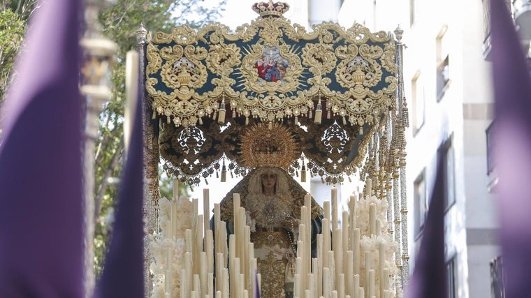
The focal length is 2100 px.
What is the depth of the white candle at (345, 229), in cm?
1686.4
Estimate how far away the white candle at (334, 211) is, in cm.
1720.4
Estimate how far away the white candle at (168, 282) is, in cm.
1642.2
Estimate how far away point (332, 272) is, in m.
16.422
